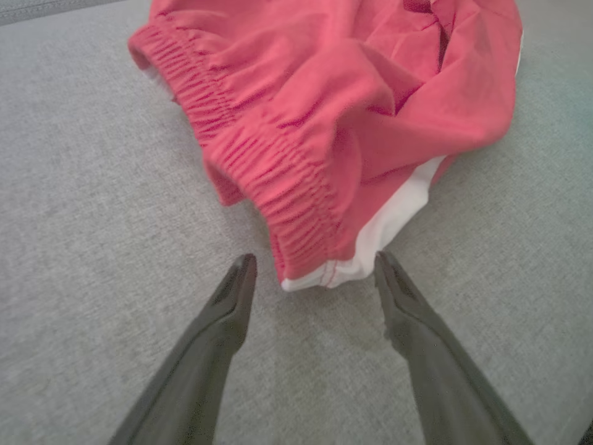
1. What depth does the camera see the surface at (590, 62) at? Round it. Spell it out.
Twenty-eight centimetres.
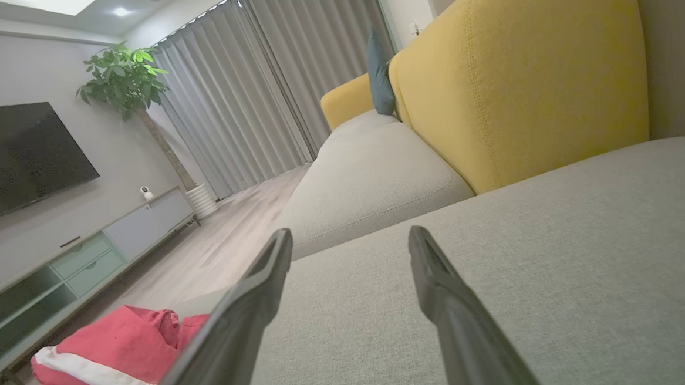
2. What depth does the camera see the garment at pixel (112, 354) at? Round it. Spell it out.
Thirty-two centimetres.
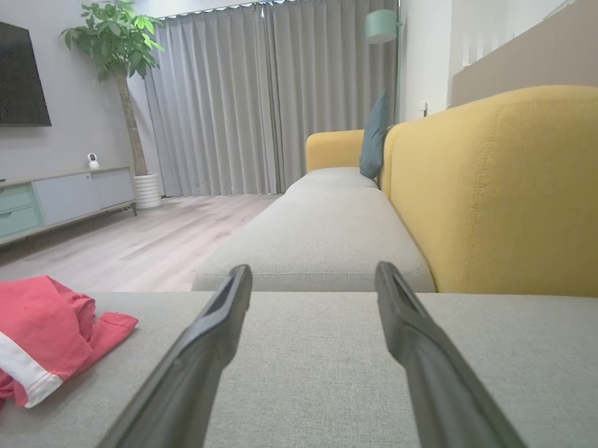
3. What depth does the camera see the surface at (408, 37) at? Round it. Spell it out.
Two hundred eighty-one centimetres.
